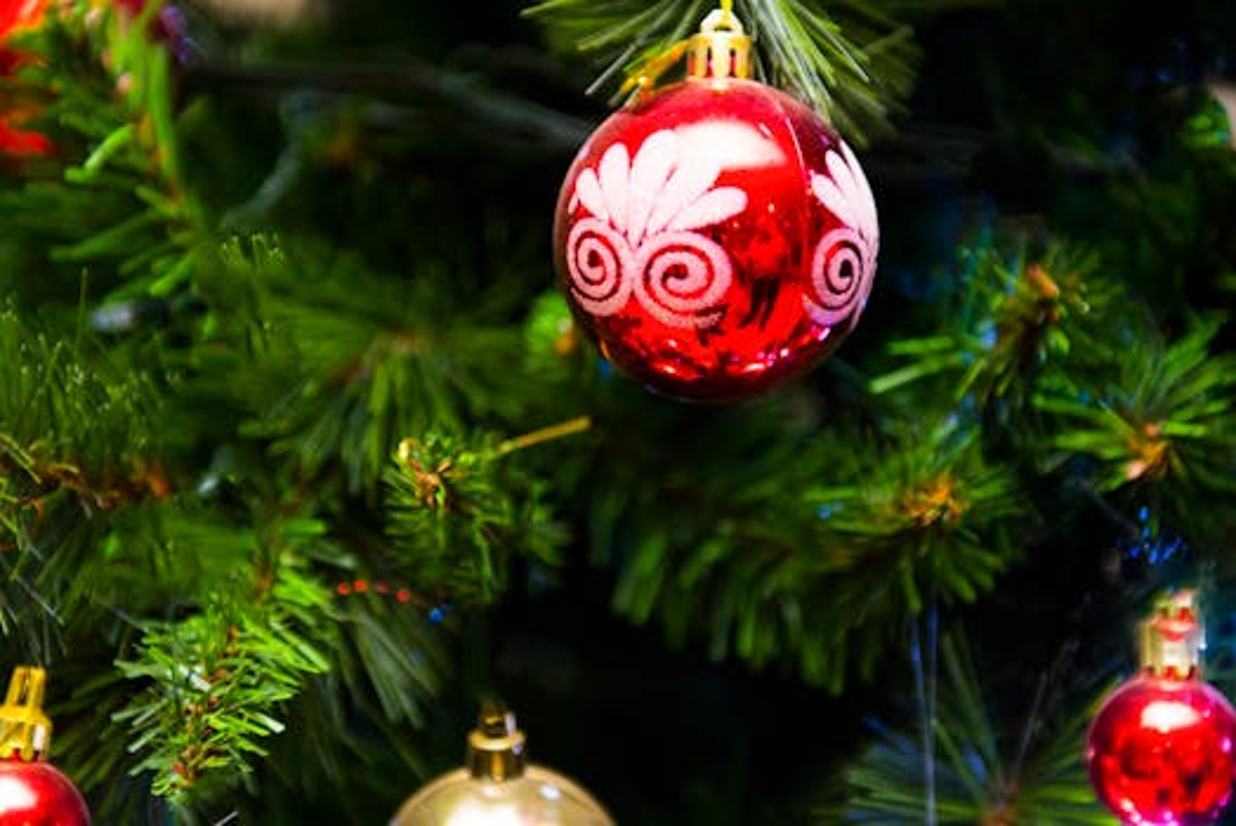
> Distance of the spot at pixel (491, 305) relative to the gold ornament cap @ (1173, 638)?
Best guess: 6.9 inches.
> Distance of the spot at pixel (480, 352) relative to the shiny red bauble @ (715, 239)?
Best guess: 4.8 inches.
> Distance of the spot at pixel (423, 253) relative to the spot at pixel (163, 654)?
Best guess: 6.0 inches.
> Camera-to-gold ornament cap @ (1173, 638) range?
20.1 inches.
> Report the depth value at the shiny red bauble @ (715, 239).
About 17.3 inches.
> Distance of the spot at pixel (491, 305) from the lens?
Its depth is about 22.7 inches.
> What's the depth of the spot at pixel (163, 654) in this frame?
I'd estimate 18.2 inches.
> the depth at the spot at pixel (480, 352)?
Its depth is about 21.6 inches.
